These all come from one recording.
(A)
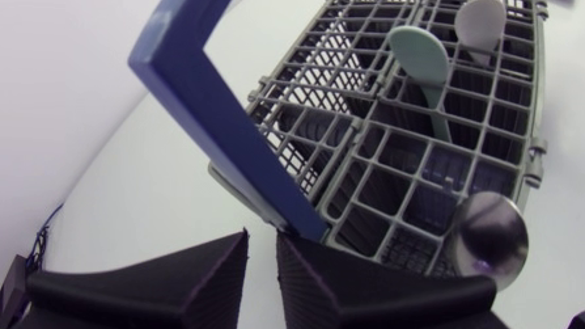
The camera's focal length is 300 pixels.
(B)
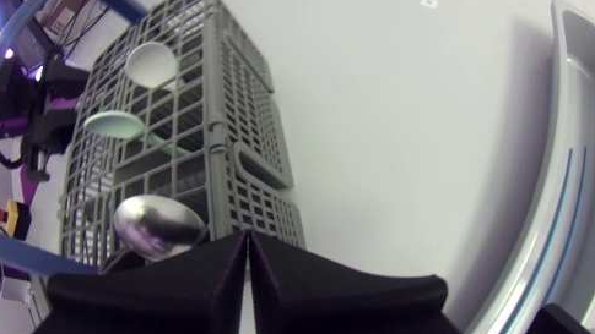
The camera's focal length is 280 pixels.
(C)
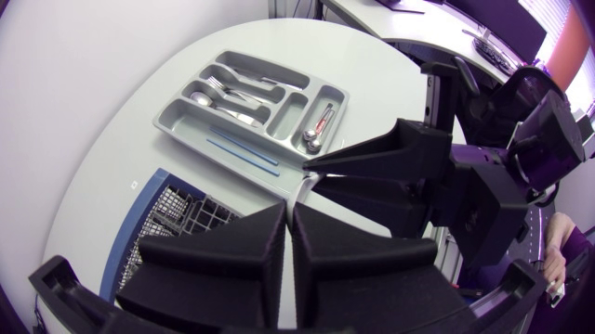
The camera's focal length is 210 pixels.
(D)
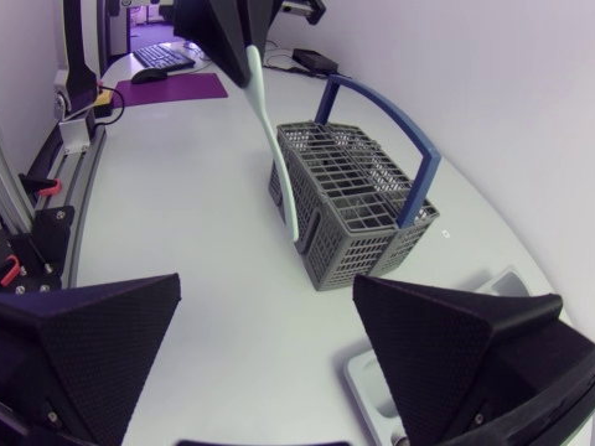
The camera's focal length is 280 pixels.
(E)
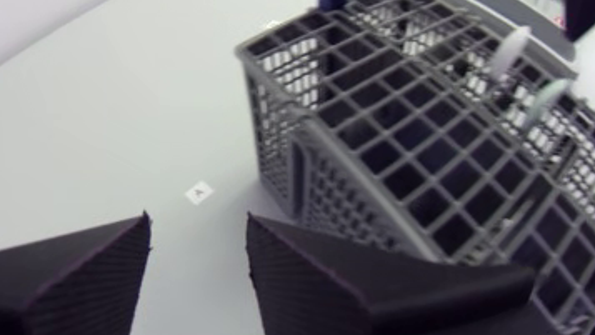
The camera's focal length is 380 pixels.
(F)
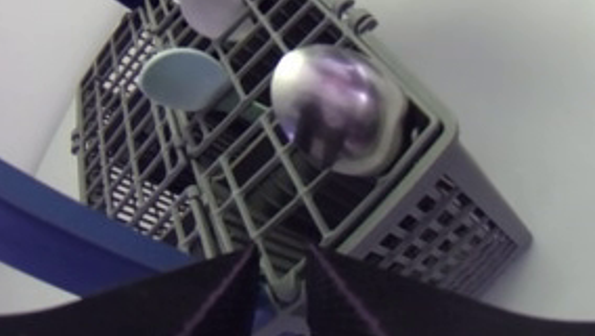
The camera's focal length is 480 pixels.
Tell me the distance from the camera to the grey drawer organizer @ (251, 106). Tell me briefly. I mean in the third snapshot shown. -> It's 446 mm away.
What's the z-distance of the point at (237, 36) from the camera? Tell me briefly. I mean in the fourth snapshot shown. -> Somewhere near 126 mm.
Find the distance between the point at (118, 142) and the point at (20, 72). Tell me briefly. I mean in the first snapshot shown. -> Estimated: 268 mm.
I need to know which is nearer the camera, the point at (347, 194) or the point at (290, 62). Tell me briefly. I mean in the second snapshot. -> the point at (347, 194)
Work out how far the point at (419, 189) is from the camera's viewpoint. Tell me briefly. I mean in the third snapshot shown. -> Around 125 mm.
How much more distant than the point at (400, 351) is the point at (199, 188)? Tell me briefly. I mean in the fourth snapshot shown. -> The point at (199, 188) is 365 mm farther back.
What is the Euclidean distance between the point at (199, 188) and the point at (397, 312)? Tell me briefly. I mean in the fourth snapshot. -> Close to 418 mm.
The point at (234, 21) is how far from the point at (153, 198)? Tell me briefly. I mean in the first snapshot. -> Just about 382 mm.
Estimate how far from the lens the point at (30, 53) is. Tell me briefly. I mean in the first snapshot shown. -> It's 373 mm away.
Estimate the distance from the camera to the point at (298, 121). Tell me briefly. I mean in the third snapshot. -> Close to 406 mm.
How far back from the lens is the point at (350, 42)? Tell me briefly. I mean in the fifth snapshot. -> It's roughly 195 mm from the lens.
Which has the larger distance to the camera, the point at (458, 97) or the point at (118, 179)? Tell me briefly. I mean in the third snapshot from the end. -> The point at (458, 97) lies farther out.
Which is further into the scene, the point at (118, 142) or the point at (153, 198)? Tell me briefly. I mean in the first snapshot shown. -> the point at (118, 142)
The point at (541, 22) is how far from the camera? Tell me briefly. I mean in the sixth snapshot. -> It's 227 mm away.
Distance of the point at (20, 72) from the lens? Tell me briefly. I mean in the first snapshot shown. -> 374 mm, roughly.
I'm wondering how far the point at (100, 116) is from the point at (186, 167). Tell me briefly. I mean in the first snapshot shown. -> Estimated: 335 mm.
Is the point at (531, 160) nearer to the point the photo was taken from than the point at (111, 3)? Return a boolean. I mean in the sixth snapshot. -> True
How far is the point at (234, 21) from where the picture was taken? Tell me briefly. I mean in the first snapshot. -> It's about 541 mm away.
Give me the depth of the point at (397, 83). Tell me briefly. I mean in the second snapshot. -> The point at (397, 83) sits about 225 mm away.
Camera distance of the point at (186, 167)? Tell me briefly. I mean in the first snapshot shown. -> About 375 mm.
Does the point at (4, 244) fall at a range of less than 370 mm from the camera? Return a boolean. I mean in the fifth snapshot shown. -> True
